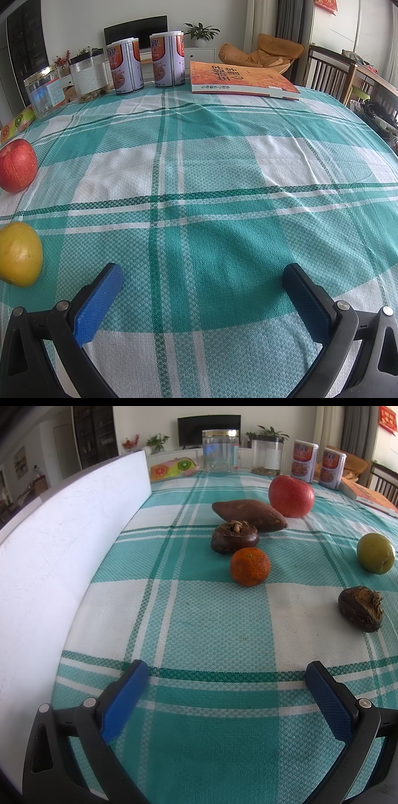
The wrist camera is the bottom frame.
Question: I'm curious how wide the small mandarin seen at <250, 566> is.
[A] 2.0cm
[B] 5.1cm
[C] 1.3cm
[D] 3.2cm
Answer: D

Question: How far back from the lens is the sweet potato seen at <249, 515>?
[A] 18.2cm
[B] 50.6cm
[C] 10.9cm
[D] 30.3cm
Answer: A

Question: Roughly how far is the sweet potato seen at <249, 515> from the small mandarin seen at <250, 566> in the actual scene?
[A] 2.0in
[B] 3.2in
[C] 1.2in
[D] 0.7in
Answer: B

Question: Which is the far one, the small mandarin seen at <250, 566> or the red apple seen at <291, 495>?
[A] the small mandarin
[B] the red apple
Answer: B

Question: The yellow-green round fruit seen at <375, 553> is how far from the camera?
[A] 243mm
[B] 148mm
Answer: B

